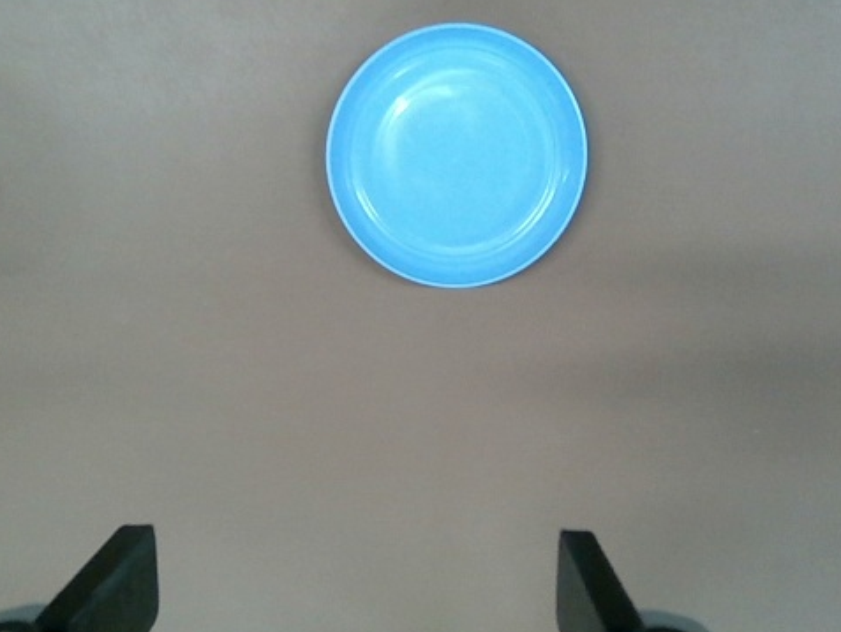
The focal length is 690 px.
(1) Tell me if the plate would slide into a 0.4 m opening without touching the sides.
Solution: Yep.
